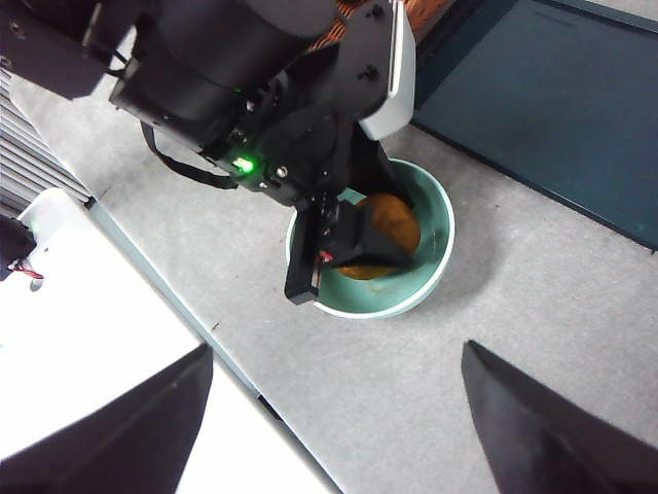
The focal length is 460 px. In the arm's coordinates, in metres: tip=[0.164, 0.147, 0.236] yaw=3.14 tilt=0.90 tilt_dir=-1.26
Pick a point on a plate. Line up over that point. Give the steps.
Plate: pixel (555, 93)
Going straight down, the gripper lands at: (456, 432)
Offset right in the picture ~ 0.106 m
Offset up in the picture ~ 0.247 m
Picture right, in the arm's axes = (cos(yaw), sin(yaw)) = (cos(3.14), sin(3.14)) = (-1.000, 0.002)
Picture up, in the arm's axes = (-sin(yaw), cos(yaw)) = (-0.002, -1.000)
Move = offset right * picture right + offset up * picture up = 0.106 * (-1.000, 0.002) + 0.247 * (-0.002, -1.000) = (-0.106, -0.247) m
New position = tip + move = (0.164, 0.147) + (-0.106, -0.247) = (0.058, -0.100) m
Length of the move = sqrt((-0.106)**2 + (-0.247)**2) = 0.269 m
Lined up before moving (within 0.02 m)? 0.269 >= 0.02, so no
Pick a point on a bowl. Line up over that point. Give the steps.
Bowl: pixel (441, 220)
Going straight down, the gripper lands at: (456, 432)
Offset right in the picture ~ 0.012 m, after correcting for the viewing angle (in raw pixels, the point is left of the landing spot)
Offset up in the picture ~ 0.130 m
Picture right, in the arm's axes = (cos(yaw), sin(yaw)) = (cos(3.14), sin(3.14)) = (-1.000, 0.002)
Picture up, in the arm's axes = (-sin(yaw), cos(yaw)) = (-0.002, -1.000)
Move = offset right * picture right + offset up * picture up = 0.012 * (-1.000, 0.002) + 0.130 * (-0.002, -1.000) = (-0.012, -0.130) m
New position = tip + move = (0.164, 0.147) + (-0.012, -0.130) = (0.152, 0.017) m
Length of the move = sqrt((-0.012)**2 + (-0.130)**2) = 0.131 m
Lined up before moving (within 0.02 m)? 0.131 >= 0.02, so no
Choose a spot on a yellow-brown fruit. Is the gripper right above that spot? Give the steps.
Yellow-brown fruit: pixel (393, 230)
Going straight down, the gripper lands at: (456, 432)
Offset right in the picture ~ -0.018 m
Offset up in the picture ~ 0.119 m
Picture right, in the arm's axes = (cos(yaw), sin(yaw)) = (cos(3.14), sin(3.14)) = (-1.000, 0.002)
Picture up, in the arm's axes = (-sin(yaw), cos(yaw)) = (-0.002, -1.000)
Move = offset right * picture right + offset up * picture up = -0.018 * (-1.000, 0.002) + 0.119 * (-0.002, -1.000) = (0.018, -0.119) m
New position = tip + move = (0.164, 0.147) + (0.018, -0.119) = (0.182, 0.028) m
Length of the move = sqrt(0.018**2 + (-0.119)**2) = 0.120 m
Lined up (within 0.02 m)? 0.120 >= 0.02, so no
